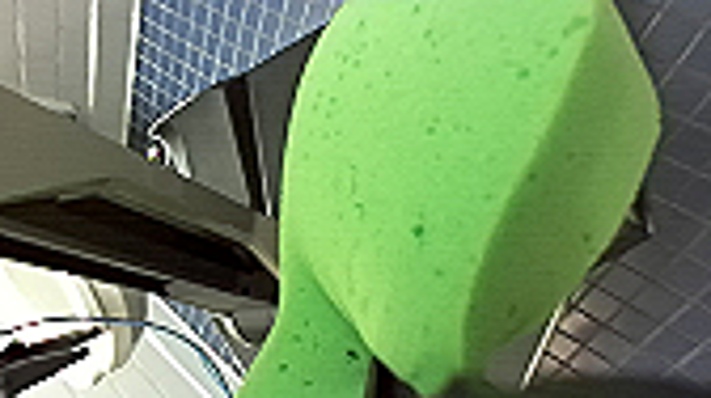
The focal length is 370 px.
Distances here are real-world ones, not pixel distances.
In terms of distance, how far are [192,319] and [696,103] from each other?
1.324 meters

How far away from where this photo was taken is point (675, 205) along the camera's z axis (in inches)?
20.24

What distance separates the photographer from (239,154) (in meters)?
0.537

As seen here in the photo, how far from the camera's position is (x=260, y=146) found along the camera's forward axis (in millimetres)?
546

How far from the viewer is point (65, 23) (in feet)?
2.963

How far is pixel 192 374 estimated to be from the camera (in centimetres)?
116.9

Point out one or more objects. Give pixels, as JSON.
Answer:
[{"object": "sponge", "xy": [454, 179]}]

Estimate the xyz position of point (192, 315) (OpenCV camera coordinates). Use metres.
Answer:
(-0.506, 0.375, 1.222)

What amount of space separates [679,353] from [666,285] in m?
0.113

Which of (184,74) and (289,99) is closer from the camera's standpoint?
(289,99)

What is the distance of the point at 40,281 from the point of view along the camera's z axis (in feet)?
2.167

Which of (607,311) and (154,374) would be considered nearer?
(607,311)

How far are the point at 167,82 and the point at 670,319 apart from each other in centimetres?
120.8

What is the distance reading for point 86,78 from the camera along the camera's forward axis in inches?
39.79

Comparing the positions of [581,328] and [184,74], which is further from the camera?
[184,74]

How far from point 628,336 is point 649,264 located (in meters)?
0.131

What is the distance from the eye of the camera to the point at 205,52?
3.009ft

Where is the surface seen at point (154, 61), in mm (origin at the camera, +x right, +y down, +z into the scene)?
(-533, -394, 1028)
